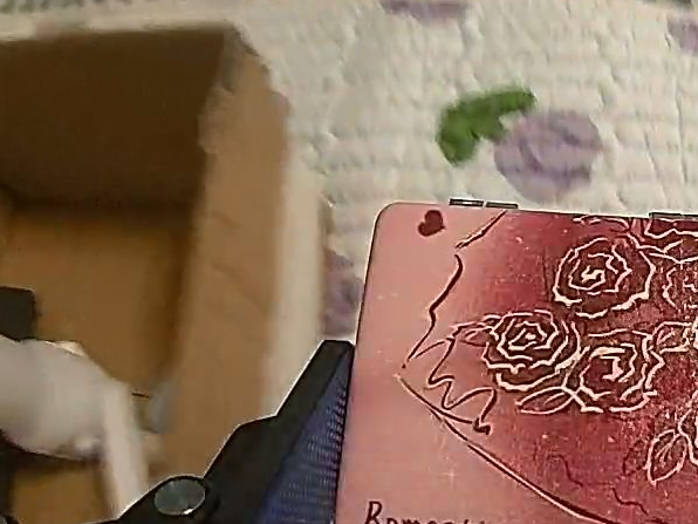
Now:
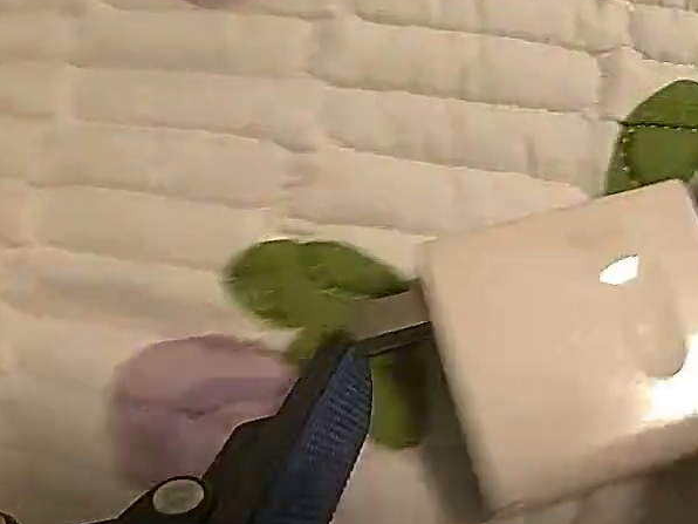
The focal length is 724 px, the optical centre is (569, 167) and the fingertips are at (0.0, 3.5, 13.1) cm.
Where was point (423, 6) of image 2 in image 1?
[658, 199]
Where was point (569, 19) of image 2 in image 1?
out of view
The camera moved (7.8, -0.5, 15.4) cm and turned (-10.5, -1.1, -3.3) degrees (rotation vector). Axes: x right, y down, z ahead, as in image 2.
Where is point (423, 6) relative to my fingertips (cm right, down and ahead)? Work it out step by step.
Match in image 1: (658, 199)
Lens distortion: small
Without the rotation = (658, 199) rotated by (10.5, 1.1, 3.3) degrees = (675, 71)
Parallax in x = 675 − 423 = 252 px
Pixels from centre = 675 − 569 = 106 px
Depth = (focal length × move right − pixels from centre × move ahead) ÷ parallax = (724 × 7.8 − 106 × 15.4) ÷ 252 = (5647.2 − 1632.4) ÷ 252 = 4014.8 ÷ 252 = 15.9 cm
Right of the camera ≈ -3.3 cm
Down from the camera ≈ -3.7 cm
From the fingertips = (right, down, depth) − fingertips = (-3.3, -3.7, 15.9) − (0.0, 3.5, 13.1) = (-3.3, -7.2, 2.8) cm
Between the fingers? no
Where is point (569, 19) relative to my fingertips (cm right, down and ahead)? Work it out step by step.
Match in image 1: out of view, so can't triangulate
Estimated depth ≈ 16.2 cm
Right of the camera = (x − centre x) × depth ÷ focal length = (569 − 569) × 16.2 ÷ 724 = 0.0 cm
Down from the camera = (y − centre y) × depth ÷ focal length = (19 − 167) × 16.2 ÷ 724 = -3.3 cm
From the fingertips = (right, down, depth) − fingertips = (0.0, -3.3, 16.2) − (0.0, 3.5, 13.1) = (0.0, -6.8, 3.1) cm
Between the fingers? no
